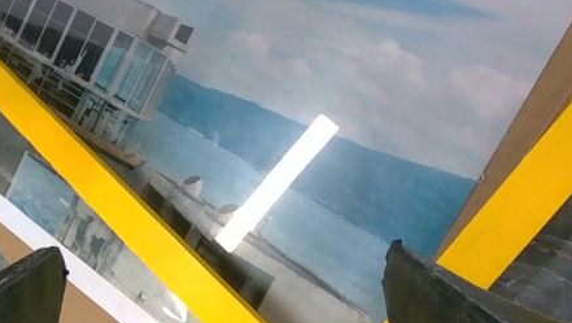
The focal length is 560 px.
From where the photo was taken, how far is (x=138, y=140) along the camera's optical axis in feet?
0.981

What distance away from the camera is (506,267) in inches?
8.56

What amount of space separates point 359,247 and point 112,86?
164 mm

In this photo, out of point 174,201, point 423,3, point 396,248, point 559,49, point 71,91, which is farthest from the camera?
point 71,91

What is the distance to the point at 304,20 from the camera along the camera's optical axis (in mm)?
274

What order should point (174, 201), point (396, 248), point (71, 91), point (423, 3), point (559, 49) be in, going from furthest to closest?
point (71, 91), point (174, 201), point (423, 3), point (559, 49), point (396, 248)

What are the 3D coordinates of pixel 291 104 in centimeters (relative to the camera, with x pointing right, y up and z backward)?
(0.2, 2.7, -27.0)

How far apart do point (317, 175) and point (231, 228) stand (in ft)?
0.164

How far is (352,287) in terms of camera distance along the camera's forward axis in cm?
24.9

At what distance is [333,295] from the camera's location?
251 millimetres

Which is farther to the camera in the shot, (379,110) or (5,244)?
(5,244)

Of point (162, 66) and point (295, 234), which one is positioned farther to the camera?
point (162, 66)

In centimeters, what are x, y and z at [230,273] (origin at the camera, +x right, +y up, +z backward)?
(-2.7, -5.4, -27.0)

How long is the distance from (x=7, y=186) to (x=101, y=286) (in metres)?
0.096

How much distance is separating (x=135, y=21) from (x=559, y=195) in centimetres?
22.6

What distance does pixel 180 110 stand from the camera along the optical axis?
11.48 inches

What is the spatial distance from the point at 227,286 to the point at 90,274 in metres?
0.094

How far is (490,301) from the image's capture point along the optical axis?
0.106 metres

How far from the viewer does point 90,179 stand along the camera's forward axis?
0.930 ft

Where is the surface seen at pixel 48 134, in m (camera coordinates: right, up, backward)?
(-0.130, 0.015, -0.297)

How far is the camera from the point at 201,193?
0.922 feet

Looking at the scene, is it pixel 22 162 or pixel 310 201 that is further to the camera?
pixel 22 162

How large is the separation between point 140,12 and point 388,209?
0.570ft
